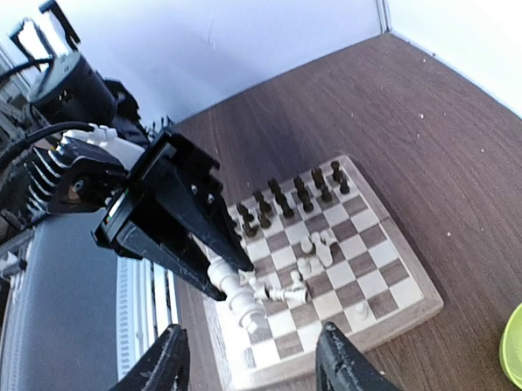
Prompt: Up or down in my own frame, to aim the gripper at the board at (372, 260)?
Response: Down.

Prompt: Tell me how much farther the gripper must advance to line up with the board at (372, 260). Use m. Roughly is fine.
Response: About 0.21 meters.

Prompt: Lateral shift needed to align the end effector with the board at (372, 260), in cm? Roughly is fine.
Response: 16 centimeters to the right.

